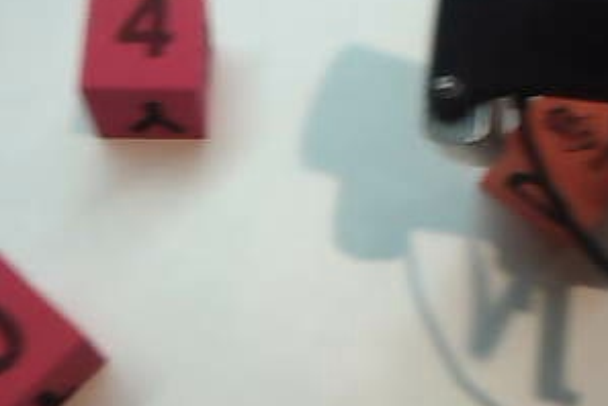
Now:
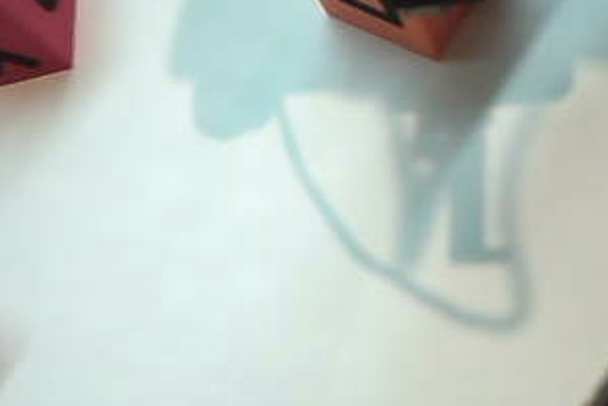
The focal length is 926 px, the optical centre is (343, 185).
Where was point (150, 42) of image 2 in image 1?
[283, 136]
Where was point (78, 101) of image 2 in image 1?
[212, 173]
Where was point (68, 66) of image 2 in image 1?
[202, 136]
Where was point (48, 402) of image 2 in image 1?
out of view
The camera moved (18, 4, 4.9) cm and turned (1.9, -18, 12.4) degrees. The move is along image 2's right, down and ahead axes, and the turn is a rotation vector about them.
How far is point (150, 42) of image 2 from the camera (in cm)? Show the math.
Match in image 1: (283, 136)
Lens distortion: small
Corrected for the turn = (283, 136) rotated by (-1.9, 18, -12.4) degrees = (570, 148)
Shift in x = 570 - 150 = 420 px
Pixels from centre = 570 - 343 = 227 px
Depth = (focal length * move right - pixels from centre * move ahead) / shift = (926 * 18 - 227 * 4.9) / 420 = (16668 - 1112.3) / 420 = 15555.7 / 420 = 37.0 cm
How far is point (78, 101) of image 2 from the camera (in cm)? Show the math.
Match in image 1: (212, 173)
Lens distortion: small
Corrected for the turn = (212, 173) rotated by (-1.9, 18, -12.4) degrees = (507, 201)
Shift in x = 507 - 78 = 429 px
Pixels from centre = 507 - 343 = 164 px
Depth = (focal length * move right - pixels from centre * move ahead) / shift = (926 * 18 - 164 * 4.9) / 429 = (16668 - 803.6) / 429 = 15864.4 / 429 = 37.0 cm
